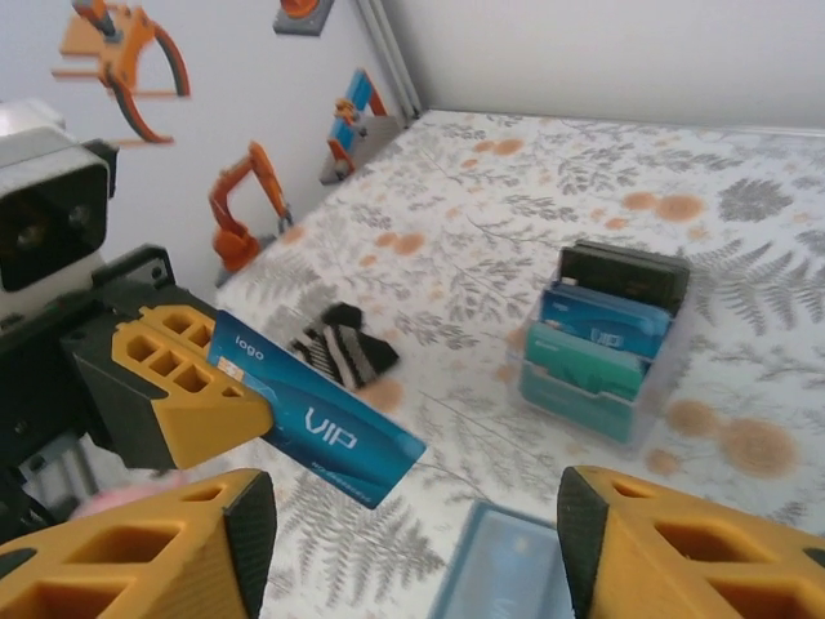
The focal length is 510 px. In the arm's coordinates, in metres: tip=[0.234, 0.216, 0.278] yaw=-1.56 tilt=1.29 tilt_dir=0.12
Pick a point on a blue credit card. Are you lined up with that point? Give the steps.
Blue credit card: pixel (316, 432)
Going straight down, the gripper lands: below the picture
Error right in the picture ≈ -0.060 m
Error up in the picture ≈ 0.060 m
Picture right, in the arm's axes = (cos(yaw), sin(yaw)) = (cos(-1.56), sin(-1.56)) = (0.011, -1.000)
Picture up, in the arm's axes = (-sin(yaw), cos(yaw)) = (1.000, 0.011)
Move = error right × picture right + error up × picture up = -0.060 × (0.011, -1.000) + 0.060 × (1.000, 0.011) = (0.059, 0.061) m
Target = tip + move = (0.234, 0.216) + (0.059, 0.061) = (0.293, 0.277) m
Length of the move = √(0.059² + 0.061²) = 0.085 m
Lined up (within 0.02 m)? 0.085 ≥ 0.02, so no
